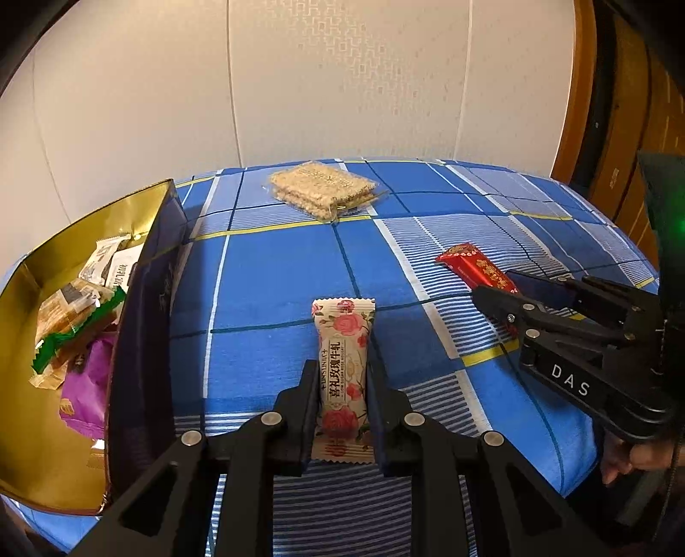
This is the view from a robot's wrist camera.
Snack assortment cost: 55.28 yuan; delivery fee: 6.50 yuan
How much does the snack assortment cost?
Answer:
The snack assortment costs 55.28 yuan.
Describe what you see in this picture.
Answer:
A black gripper is positioned around a floral-wrapped snack bar on a blue plaid cloth, with other packaged snacks and an open box nearby.
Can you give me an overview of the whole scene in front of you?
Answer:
A surface covered with a blue plaid cloth holds a flower-patterned bar, a clear-wrapped pale snack and a red packet. On the left is an open box with a gold interior containing several wrapped items, and on the right is a second black gripper marked DAS with a person's hand near it. Behind the surface is a pale panelled backing, with brown wood at the right.
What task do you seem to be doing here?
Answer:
Sorting packaged snacks into a box
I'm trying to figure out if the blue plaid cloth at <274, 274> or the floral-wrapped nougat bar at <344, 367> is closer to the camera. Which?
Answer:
The floral-wrapped nougat bar
